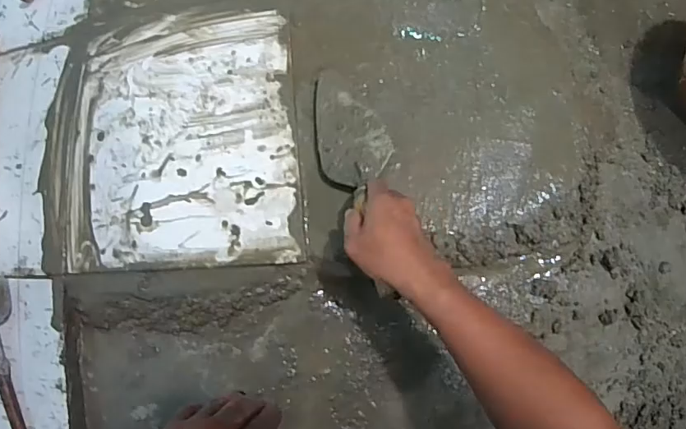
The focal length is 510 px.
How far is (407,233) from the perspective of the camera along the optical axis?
0.490m

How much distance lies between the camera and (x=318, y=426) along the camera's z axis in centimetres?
61.9

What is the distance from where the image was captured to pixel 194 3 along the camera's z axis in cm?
72.0

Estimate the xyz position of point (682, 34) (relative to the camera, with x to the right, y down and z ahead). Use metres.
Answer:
(0.581, -0.282, 0.680)

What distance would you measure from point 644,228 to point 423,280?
393 millimetres

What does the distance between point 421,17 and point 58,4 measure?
638 mm

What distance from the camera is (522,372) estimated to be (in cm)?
37.6

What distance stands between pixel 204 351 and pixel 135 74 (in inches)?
16.35

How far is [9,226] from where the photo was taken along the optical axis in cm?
67.0

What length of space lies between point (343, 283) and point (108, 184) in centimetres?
35.7

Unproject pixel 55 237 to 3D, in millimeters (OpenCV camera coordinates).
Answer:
(-418, 46, 660)

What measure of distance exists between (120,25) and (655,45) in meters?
0.883

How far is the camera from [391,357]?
0.629 meters

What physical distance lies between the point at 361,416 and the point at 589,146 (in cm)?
46.8

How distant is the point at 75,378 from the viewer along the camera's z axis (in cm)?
63.8

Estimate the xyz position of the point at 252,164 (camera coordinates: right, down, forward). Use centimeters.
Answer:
(-11.9, -6.5, 65.8)

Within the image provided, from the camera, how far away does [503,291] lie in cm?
63.4

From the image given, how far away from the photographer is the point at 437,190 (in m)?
0.637
